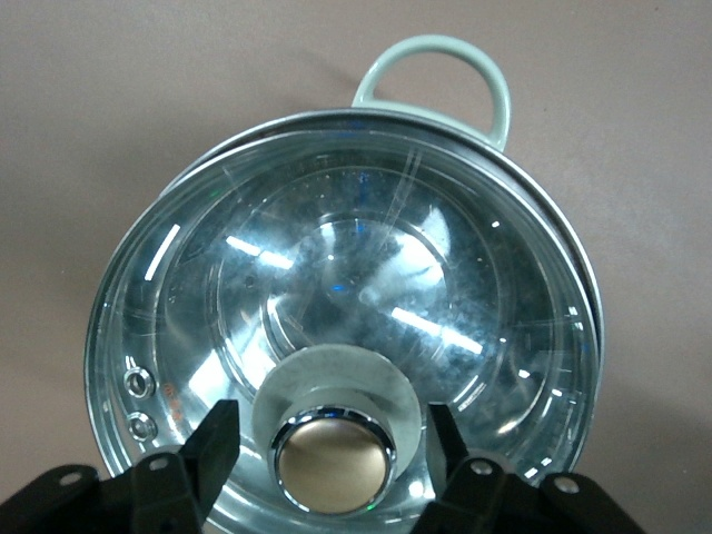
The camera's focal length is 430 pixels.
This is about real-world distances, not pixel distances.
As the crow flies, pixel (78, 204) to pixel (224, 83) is one hundred forty-five millimetres.
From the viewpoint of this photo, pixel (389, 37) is two hundred ninety-two millimetres away.
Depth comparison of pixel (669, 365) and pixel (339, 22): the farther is pixel (669, 365).
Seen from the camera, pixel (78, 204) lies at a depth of three hundred twenty-five millimetres.
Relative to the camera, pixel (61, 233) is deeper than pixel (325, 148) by one hundred fifty millimetres.
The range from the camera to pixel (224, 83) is three hundred two millimetres.
